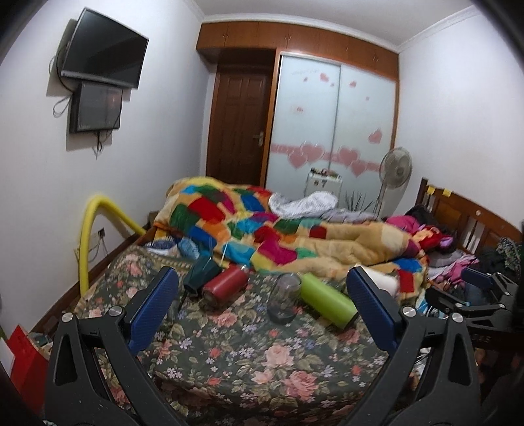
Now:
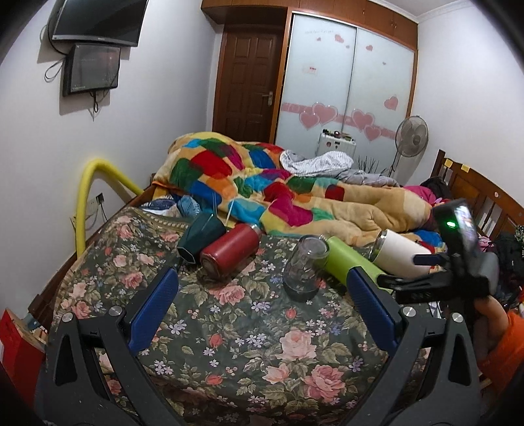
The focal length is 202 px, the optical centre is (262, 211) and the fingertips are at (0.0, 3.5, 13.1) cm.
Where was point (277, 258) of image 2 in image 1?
[263, 292]
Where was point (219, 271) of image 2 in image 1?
[217, 301]
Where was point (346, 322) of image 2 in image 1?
[318, 339]
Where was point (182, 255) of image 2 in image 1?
[186, 289]
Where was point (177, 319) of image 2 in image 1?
[184, 337]
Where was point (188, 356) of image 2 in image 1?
[194, 364]
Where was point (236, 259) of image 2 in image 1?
[230, 292]
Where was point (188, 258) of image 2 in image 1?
[191, 292]
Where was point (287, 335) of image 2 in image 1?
[270, 349]
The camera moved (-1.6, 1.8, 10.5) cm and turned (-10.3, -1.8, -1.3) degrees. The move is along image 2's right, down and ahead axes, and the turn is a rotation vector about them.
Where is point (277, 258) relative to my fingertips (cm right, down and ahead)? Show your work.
In image 1: (263, 292)
Lens distortion: small
Without the rotation = (263, 292) rotated by (10.3, 1.8, 1.3) degrees = (268, 252)
Parallax in x = 268 - 277 = -9 px, too small to triangulate
Estimated depth: about 38.8 cm
Right of the camera: about 3.0 cm
Down from the camera: about 9.3 cm
From the fingertips = (right, down, depth) - fingertips = (3.0, 9.3, 38.8) - (0.0, 3.5, 13.1) = (3.0, 5.8, 25.7) cm
Between the fingers? no
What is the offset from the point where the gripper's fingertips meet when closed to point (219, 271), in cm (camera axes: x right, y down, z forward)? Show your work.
In image 1: (217, 301)
Lens distortion: too large to triangulate
Estimated depth: about 30.6 cm
Right of the camera: about -6.9 cm
Down from the camera: about 9.5 cm
From the fingertips = (right, down, depth) - fingertips = (-6.9, 9.5, 30.6) - (0.0, 3.5, 13.1) = (-6.9, 6.0, 17.5) cm
Between the fingers? no
